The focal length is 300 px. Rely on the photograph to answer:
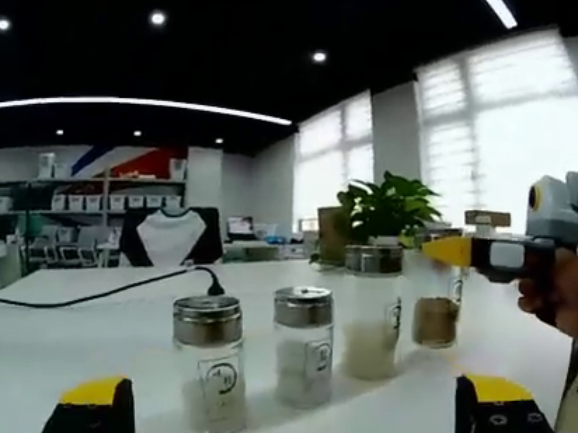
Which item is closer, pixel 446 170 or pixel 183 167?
pixel 446 170

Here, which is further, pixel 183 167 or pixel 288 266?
pixel 183 167

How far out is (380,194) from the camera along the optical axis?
1020mm

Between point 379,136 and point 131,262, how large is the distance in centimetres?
278.8

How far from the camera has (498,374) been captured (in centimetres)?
19.9

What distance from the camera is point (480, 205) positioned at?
207.8 cm

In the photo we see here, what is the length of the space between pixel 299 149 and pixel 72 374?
4.489 meters

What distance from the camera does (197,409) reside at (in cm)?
14.9

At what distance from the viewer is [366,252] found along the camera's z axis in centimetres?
24.2

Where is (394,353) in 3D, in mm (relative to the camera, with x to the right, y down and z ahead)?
(98, 125, 237)

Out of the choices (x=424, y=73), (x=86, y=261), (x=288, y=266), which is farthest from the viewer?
(x=86, y=261)

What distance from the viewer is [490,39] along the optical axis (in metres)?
1.864

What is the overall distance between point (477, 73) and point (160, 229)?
2.767m

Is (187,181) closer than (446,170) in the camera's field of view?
No

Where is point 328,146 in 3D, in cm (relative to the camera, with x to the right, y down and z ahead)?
(53.2, -95.5, 389.2)

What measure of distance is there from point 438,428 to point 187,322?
181 millimetres

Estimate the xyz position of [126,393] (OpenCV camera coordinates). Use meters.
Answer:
(-0.062, 0.064, 0.083)

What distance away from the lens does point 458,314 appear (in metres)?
0.248

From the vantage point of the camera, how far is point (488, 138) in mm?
2012

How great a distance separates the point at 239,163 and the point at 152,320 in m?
5.405

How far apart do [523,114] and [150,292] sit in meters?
2.656

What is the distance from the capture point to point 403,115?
2793 millimetres

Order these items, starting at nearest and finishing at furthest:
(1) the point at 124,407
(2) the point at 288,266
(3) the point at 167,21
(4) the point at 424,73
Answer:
(1) the point at 124,407 < (2) the point at 288,266 < (3) the point at 167,21 < (4) the point at 424,73
